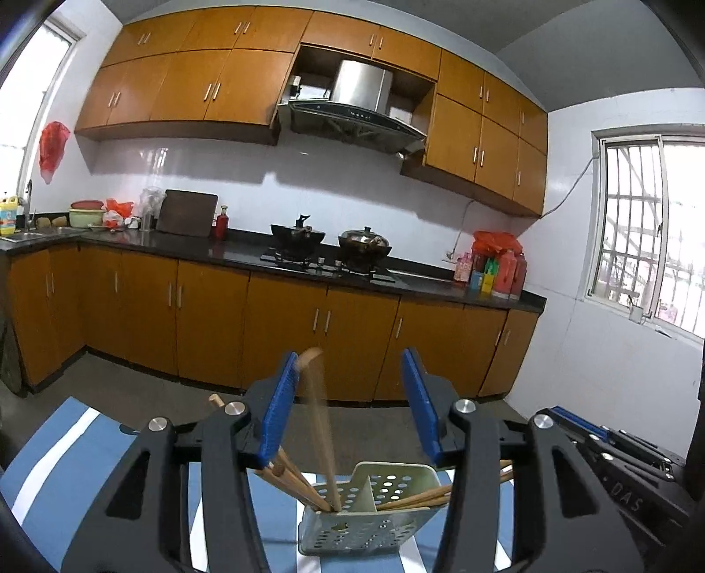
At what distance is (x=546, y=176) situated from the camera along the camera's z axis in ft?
5.468

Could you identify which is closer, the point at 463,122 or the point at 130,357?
the point at 130,357

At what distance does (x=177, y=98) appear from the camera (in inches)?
42.52

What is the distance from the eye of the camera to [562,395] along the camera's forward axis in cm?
130.8

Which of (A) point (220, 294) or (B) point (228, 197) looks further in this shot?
(B) point (228, 197)

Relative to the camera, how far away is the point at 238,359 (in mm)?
1311

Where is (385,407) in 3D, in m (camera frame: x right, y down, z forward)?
(0.212, 0.765, 1.582)

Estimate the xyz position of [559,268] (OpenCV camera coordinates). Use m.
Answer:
(1.499, -0.128, 1.537)

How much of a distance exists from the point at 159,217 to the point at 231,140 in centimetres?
71.9

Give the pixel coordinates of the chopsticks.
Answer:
[320, 423]

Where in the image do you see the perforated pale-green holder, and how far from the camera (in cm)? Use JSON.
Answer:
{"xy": [366, 516], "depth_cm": 18.0}

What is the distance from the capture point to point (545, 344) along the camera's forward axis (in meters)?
1.567

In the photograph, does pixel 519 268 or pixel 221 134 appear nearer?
pixel 221 134

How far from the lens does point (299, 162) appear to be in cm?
168.4

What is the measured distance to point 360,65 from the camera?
51.11 inches

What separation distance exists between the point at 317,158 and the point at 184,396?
169.6cm

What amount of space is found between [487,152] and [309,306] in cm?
153.2

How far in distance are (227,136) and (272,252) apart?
0.855 m

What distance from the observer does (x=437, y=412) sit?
79mm
